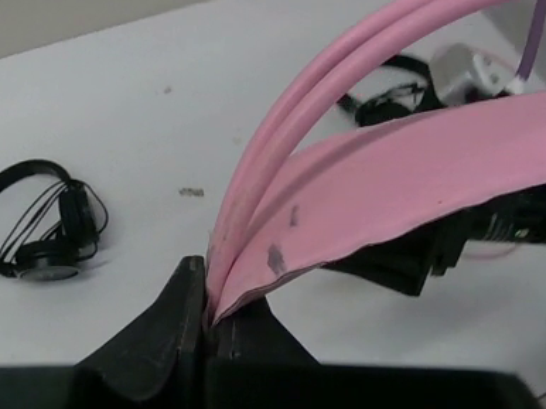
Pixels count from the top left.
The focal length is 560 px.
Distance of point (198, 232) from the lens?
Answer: 67.3 cm.
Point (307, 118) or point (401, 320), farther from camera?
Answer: Point (401, 320).
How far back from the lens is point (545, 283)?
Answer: 68.5 cm.
